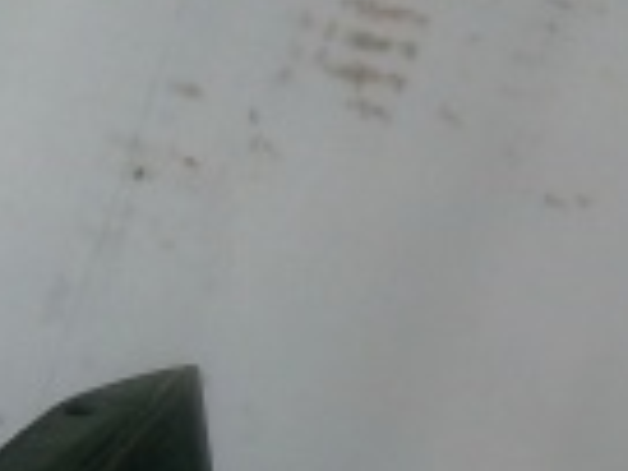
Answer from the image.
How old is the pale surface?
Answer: Can't tell from the photo.
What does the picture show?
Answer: A blurry, pale grey surface with brownish marks and smudges, and a dark, pointed object, probably part of the gripper, at the lower left.
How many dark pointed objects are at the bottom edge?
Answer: One.
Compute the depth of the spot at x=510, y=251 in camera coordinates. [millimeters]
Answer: 336 mm.
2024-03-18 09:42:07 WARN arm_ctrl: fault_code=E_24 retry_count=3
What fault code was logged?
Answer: The logged fault code is E_24.
